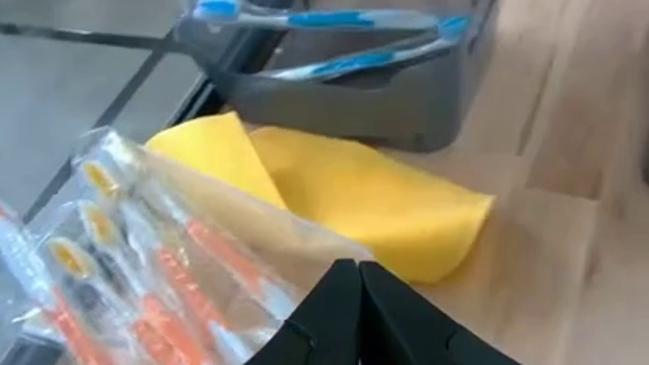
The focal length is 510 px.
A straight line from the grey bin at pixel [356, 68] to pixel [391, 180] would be 0.103 meters long.
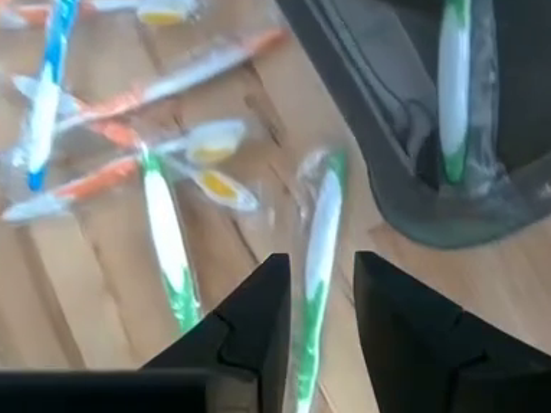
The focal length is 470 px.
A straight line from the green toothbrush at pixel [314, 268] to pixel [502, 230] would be 0.082 meters long.
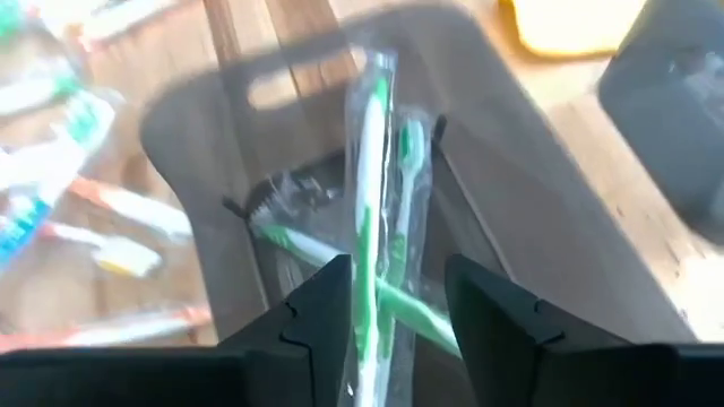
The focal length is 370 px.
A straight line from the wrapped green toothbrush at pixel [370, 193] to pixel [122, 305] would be 0.149 meters long.
